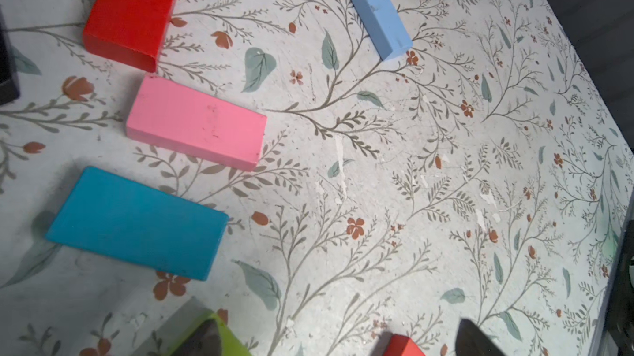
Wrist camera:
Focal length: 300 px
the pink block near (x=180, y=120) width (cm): 3.0
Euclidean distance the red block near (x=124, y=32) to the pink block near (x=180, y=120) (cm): 4.7
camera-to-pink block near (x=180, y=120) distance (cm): 14.3
